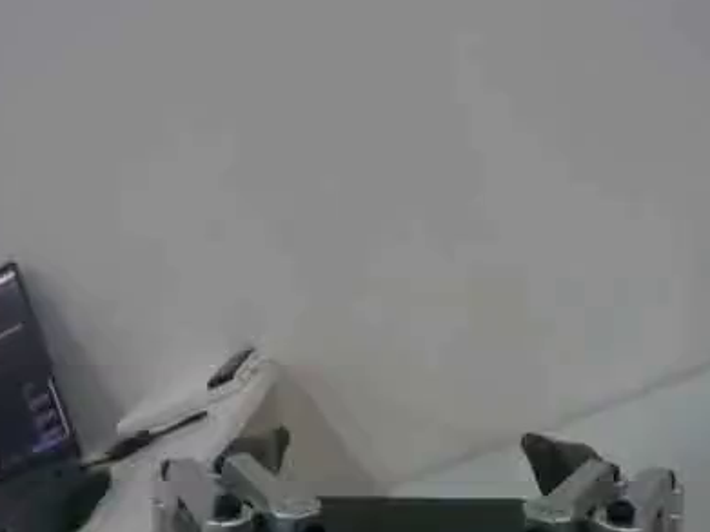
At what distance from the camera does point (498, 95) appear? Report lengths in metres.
0.620m
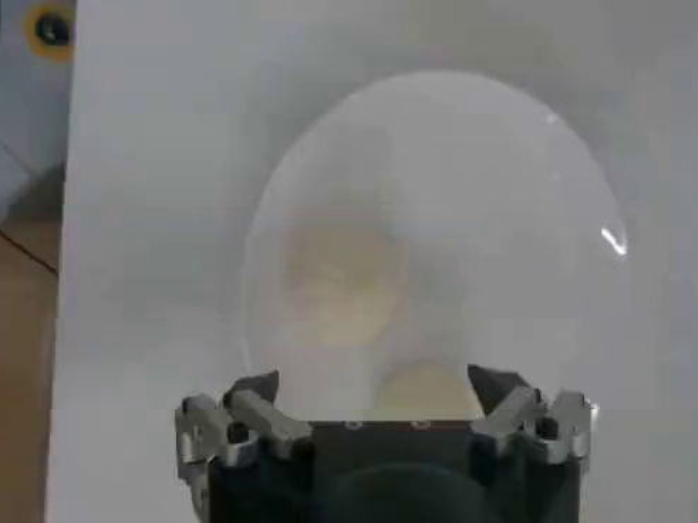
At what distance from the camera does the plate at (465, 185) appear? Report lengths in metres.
0.353m
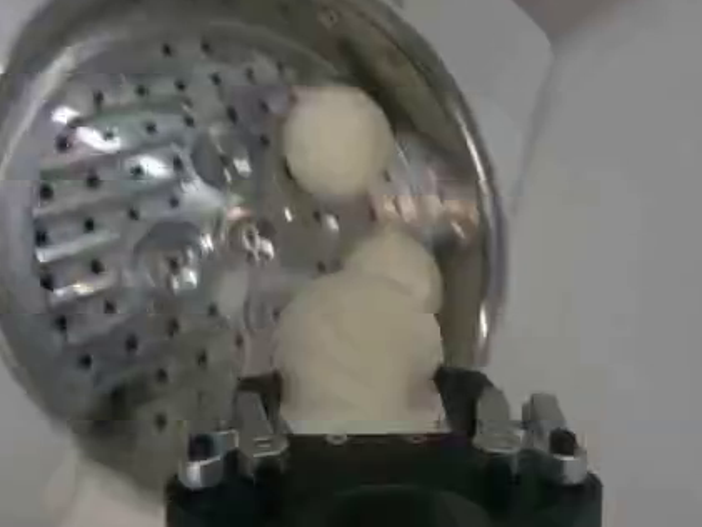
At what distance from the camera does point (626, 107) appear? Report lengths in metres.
0.632m
